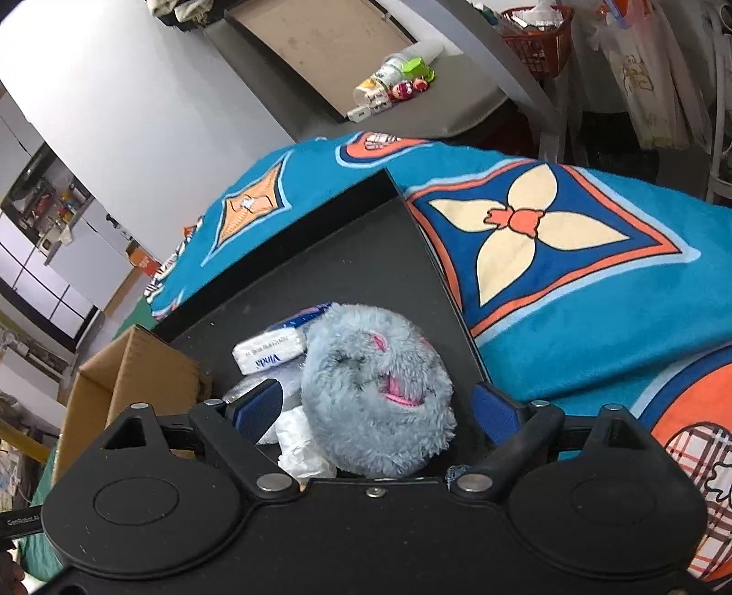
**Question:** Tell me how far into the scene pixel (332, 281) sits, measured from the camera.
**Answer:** That's 269 millimetres.

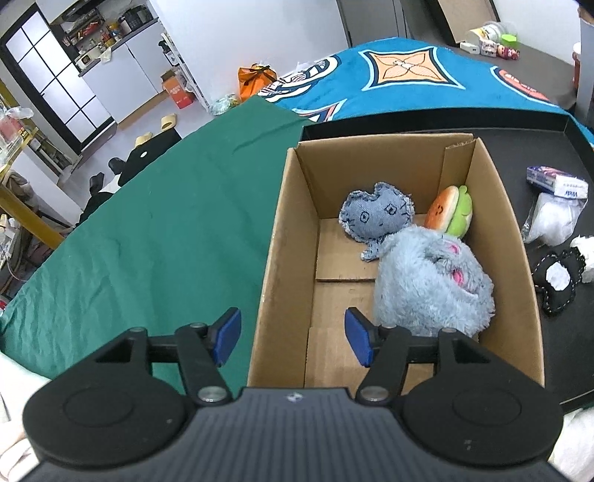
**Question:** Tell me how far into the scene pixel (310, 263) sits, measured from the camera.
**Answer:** That's 216 millimetres.

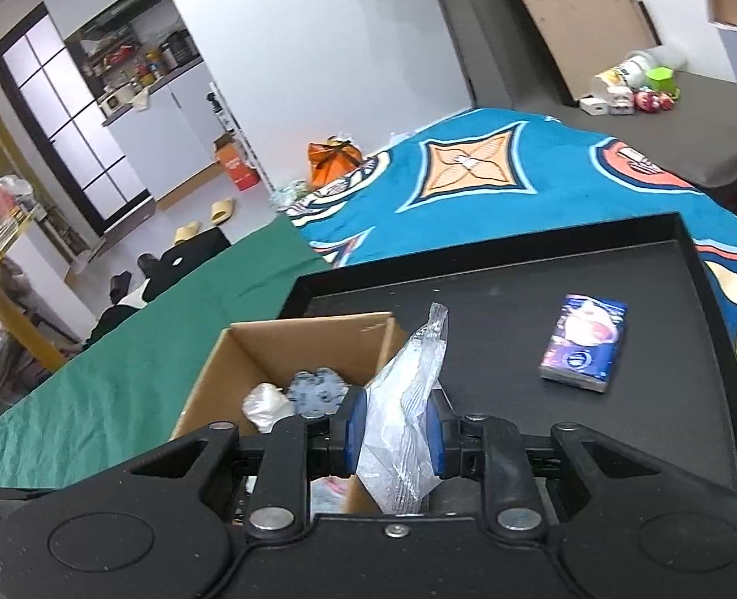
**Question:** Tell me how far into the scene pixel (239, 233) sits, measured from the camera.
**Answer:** That's 1676 millimetres.

